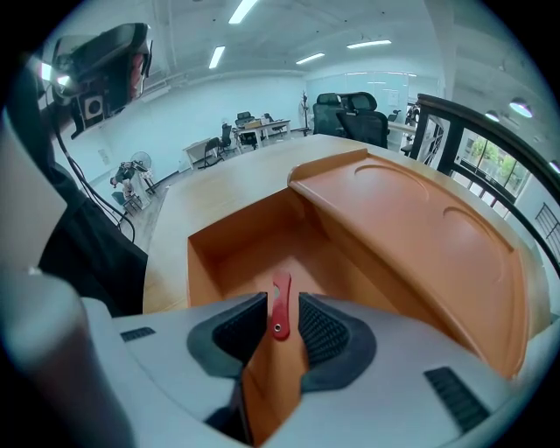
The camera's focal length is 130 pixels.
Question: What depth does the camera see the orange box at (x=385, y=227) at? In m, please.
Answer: Approximately 0.087 m

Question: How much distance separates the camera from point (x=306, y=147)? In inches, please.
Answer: Approximately 19.2 in

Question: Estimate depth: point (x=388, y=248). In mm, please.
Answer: Approximately 76 mm

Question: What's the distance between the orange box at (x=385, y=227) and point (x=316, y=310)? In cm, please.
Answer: Approximately 8.0 cm

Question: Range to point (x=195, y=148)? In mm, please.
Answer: Approximately 3365 mm

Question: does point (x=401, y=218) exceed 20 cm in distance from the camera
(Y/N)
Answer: N

